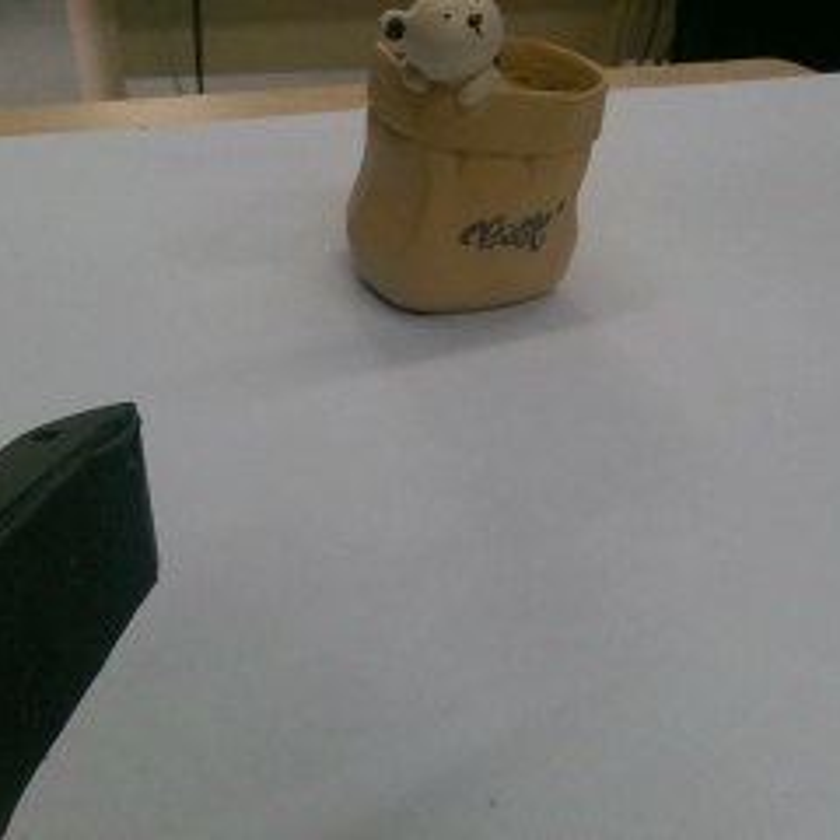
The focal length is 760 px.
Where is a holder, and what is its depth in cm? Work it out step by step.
Pixel: (477, 173)
Endpoints: (365, 141), (582, 179)
Size in the image = sqrt((582 - 365)^2 + (179 - 141)^2) = 220 px
Physical size ≈ 7.3 cm
Distance = focal length * physical size / size in the image = 760 * 7.3 / 220 = 25.2 cm
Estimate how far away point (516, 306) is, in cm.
27.4
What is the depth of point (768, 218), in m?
0.362
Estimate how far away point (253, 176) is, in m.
0.334
